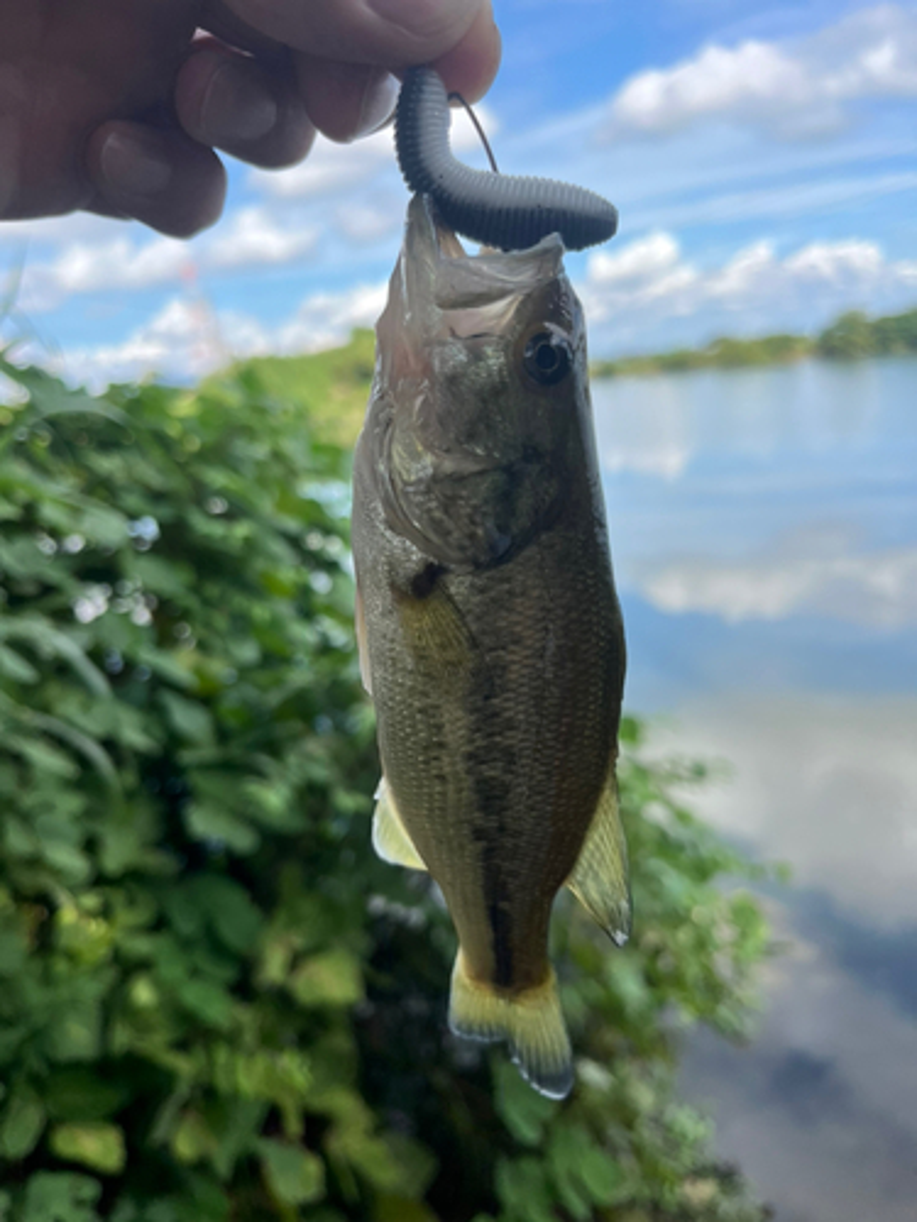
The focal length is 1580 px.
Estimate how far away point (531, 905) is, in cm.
31.7
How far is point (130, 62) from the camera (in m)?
0.394
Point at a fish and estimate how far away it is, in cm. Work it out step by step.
Position in the image: (492, 621)
Endpoints: (426, 196), (544, 1091)
Apparent span = sqrt((544 - 426)**2 + (1091 - 196)**2) = 903 px
Real span ~ 17.5 cm
Depth = focal length * real span / apparent span = 1580 * 17.5 / 903 = 30.6 cm
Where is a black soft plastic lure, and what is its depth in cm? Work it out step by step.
Position in the image: (482, 189)
Endpoints: (397, 123), (592, 245)
Apparent span = sqrt((592 - 397)**2 + (245 - 123)**2) = 230 px
Real span ~ 4.1 cm
Depth = focal length * real span / apparent span = 1580 * 4.1 / 230 = 28.2 cm
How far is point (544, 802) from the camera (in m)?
0.306
